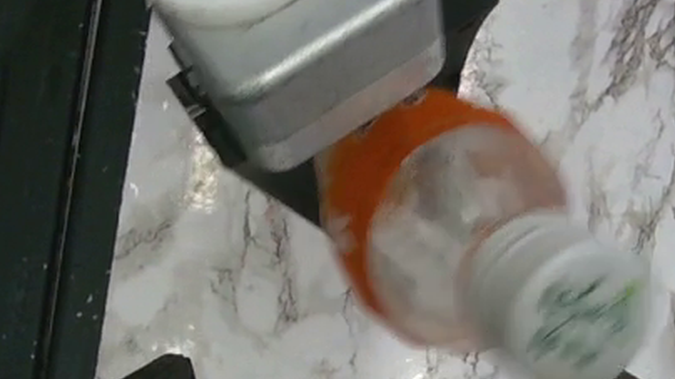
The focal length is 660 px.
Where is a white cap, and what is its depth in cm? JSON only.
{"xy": [557, 296], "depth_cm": 10.7}
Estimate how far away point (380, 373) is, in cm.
41.9
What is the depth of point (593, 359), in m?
0.114
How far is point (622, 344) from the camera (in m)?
0.115
